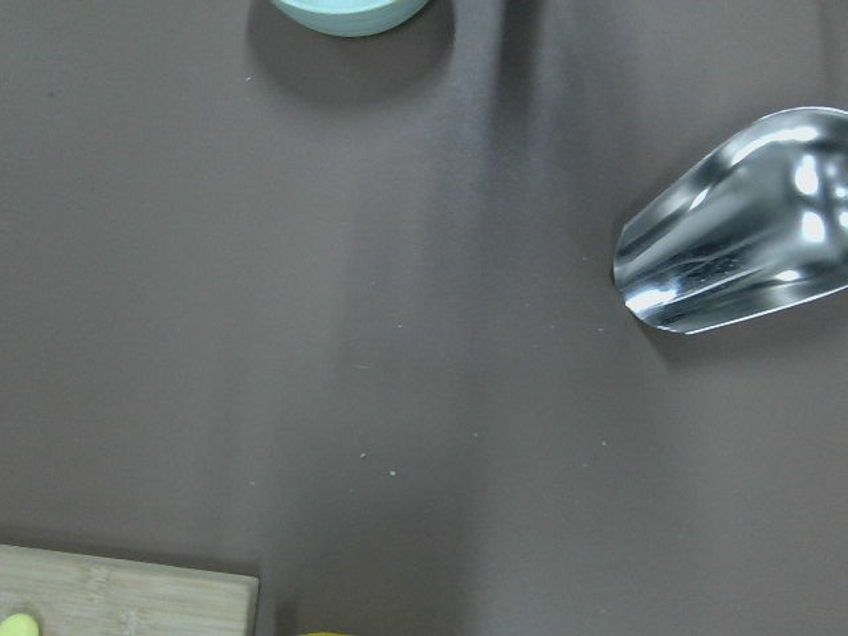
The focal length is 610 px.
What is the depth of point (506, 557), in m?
0.33
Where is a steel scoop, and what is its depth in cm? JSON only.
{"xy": [743, 241], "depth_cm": 31.0}
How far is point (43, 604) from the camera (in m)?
0.33
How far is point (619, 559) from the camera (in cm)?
32.7
